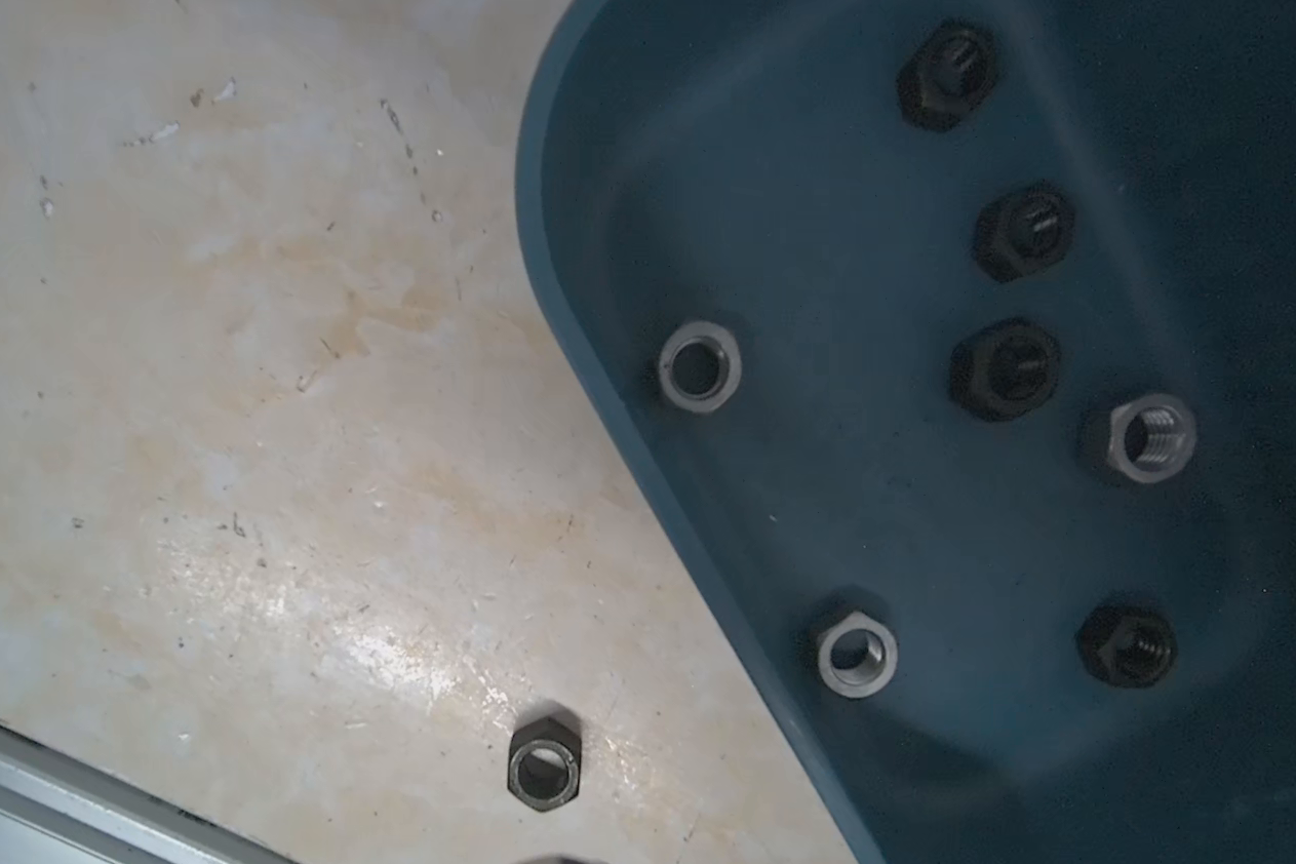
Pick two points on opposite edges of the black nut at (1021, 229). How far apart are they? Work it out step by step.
Real span: about 2.2 cm
Edge pixels: (1007, 193), (1038, 271)
Apparent span = sqrt((1038 - 1007)^2 + (271 - 193)^2) = 84 px
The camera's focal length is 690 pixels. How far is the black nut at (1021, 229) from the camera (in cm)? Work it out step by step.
Depth = focal length * real span / apparent span = 690 * 2.2 / 84 = 18.1 cm
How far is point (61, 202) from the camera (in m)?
0.211
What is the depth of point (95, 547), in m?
0.229
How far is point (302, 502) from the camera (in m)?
0.223
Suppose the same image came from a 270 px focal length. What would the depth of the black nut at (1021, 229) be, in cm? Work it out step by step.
Depth = focal length * real span / apparent span = 270 * 2.2 / 84 = 7.1 cm
